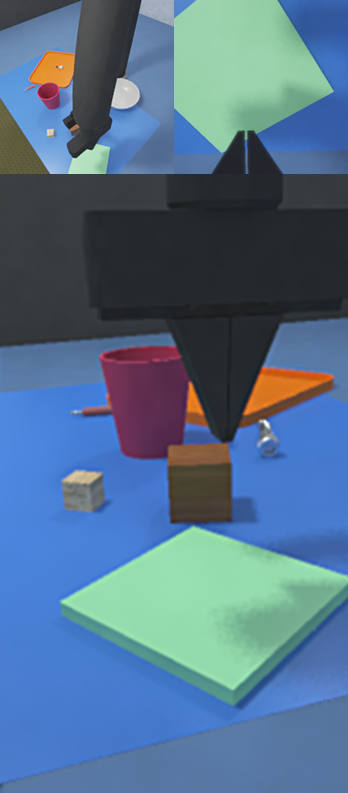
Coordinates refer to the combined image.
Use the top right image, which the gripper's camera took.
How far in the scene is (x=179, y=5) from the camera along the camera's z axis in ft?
0.439

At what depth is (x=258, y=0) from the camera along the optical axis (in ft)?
0.419

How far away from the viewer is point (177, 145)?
0.631 ft

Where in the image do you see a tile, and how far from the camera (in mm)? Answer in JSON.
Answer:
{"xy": [231, 60], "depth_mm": 146}

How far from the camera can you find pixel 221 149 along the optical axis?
0.608 feet
